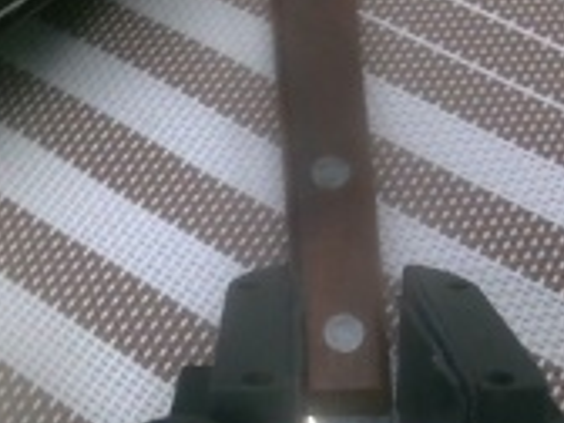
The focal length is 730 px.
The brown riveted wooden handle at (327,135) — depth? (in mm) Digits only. 108
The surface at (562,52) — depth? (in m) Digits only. 0.140
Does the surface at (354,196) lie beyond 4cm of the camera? Yes.
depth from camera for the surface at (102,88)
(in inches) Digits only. 5.3
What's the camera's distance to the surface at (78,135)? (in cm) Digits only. 13.0
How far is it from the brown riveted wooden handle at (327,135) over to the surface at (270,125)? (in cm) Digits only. 2.4
